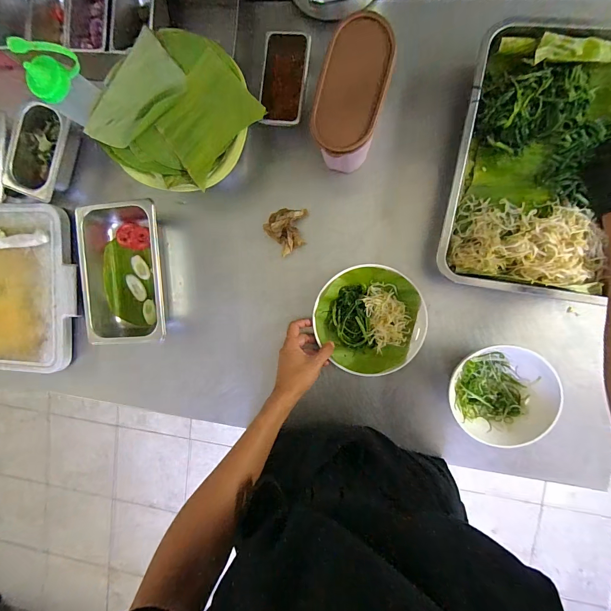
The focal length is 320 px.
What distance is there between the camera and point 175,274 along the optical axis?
0.646 metres

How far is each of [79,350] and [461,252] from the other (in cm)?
78.5

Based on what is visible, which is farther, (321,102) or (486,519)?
(486,519)

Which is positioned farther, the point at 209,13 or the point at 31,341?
the point at 31,341

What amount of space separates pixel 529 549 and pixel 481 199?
162.1 centimetres

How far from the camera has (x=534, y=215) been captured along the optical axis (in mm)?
540

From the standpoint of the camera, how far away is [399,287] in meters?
0.572

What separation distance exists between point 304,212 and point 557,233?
408 millimetres

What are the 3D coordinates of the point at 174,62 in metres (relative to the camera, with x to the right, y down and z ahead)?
(-0.204, -0.379, 0.507)

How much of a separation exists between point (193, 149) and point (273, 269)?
0.236m

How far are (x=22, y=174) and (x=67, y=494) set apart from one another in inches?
69.20

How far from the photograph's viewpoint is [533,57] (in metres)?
0.485

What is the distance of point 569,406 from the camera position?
55.0 centimetres

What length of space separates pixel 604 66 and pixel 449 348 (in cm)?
48.3

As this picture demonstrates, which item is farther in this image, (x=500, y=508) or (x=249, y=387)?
(x=500, y=508)

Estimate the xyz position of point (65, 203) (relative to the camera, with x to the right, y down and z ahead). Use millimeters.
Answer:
(-479, -203, 642)

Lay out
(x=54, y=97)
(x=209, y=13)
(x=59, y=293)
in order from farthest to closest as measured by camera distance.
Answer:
(x=59, y=293) > (x=209, y=13) > (x=54, y=97)

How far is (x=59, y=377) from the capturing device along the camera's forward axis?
5.476ft

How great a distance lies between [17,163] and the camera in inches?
24.31

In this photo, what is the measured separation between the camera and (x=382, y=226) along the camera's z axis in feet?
1.891

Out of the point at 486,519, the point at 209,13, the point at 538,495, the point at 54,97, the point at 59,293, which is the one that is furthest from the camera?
the point at 486,519

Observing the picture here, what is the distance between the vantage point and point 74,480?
64.41 inches

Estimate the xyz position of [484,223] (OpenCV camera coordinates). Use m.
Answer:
(0.299, -0.137, 0.548)
